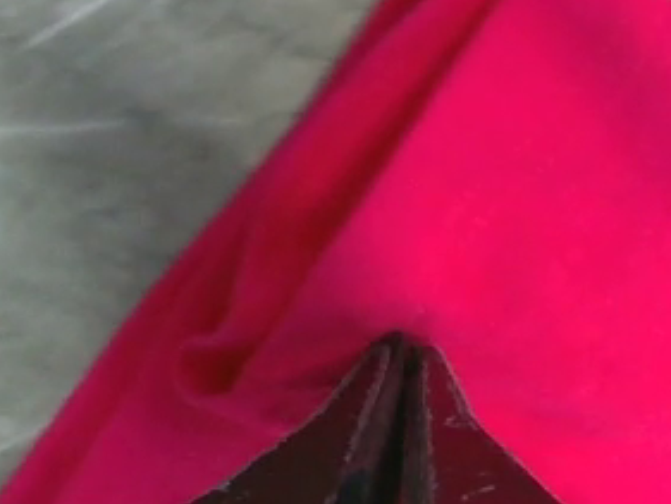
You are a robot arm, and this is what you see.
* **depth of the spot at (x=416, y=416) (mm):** 109
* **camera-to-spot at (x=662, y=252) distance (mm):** 156
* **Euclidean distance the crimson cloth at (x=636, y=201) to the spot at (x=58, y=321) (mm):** 93
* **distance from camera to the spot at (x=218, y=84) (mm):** 134
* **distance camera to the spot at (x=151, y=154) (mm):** 135
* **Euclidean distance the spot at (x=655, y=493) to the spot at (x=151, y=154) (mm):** 112
